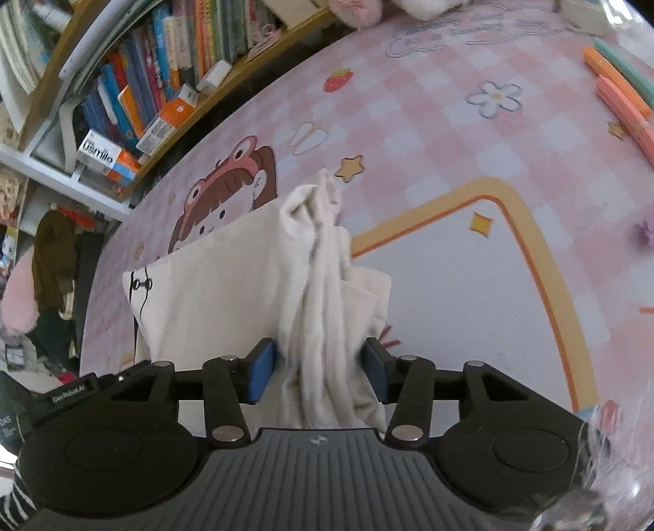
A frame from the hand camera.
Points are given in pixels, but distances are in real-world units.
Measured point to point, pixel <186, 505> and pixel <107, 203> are 716 mm apart.
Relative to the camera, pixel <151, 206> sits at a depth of 497 mm.
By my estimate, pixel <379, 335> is 161 mm from the camera.
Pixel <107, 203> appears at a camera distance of 560 mm.
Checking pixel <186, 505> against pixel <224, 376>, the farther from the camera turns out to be pixel <224, 376>.
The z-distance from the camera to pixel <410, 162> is 192 mm.
